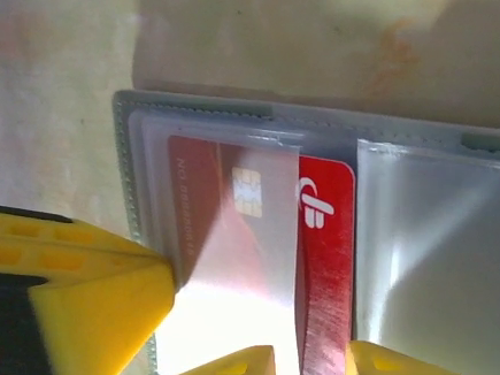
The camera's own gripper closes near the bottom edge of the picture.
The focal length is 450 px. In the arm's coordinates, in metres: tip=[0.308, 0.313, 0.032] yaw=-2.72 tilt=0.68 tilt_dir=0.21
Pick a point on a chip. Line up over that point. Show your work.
Chip: pixel (247, 192)
Going straight down, the gripper lands at: (340, 338)
Error right in the picture ≈ -0.026 m
Error up in the picture ≈ 0.030 m
Picture right, in the arm's axes = (cos(yaw), sin(yaw)) = (cos(-2.72), sin(-2.72)) = (-0.912, -0.409)
Picture up, in the arm's axes = (-sin(yaw), cos(yaw)) = (0.409, -0.912)
Move = error right · picture right + error up · picture up = -0.026 · (-0.912, -0.409) + 0.030 · (0.409, -0.912) = (0.036, -0.017) m
Goal = tip + move = (0.308, 0.313) + (0.036, -0.017) = (0.344, 0.296) m
Length of the move = √(0.036² + (-0.017)²) = 0.040 m
Lined up before the move (within 0.02 m)? 0.040 ≥ 0.02, so no
